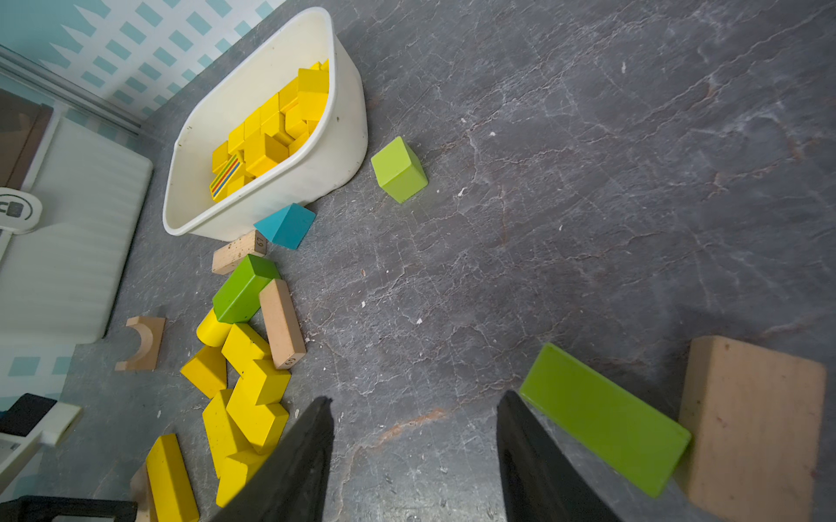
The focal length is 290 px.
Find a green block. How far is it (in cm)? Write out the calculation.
Pixel: (628, 433)
Edge pixels: (585, 445), (622, 389)
Size in the image = sqrt((622 - 585)**2 + (445 - 389)**2) = 67 px
True size ~ 2.8 cm
Depth = focal length * true size / size in the image = 290 * 2.8 / 67 = 12.1 cm
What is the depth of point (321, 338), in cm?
25.1
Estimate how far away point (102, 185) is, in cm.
47.9
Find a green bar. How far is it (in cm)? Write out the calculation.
Pixel: (236, 303)
Edge pixels: (228, 278), (259, 302)
Size in the image = sqrt((259 - 228)**2 + (302 - 278)**2) = 39 px
True size ~ 3.6 cm
Depth = focal length * true size / size in the image = 290 * 3.6 / 39 = 26.8 cm
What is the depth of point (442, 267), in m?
0.214
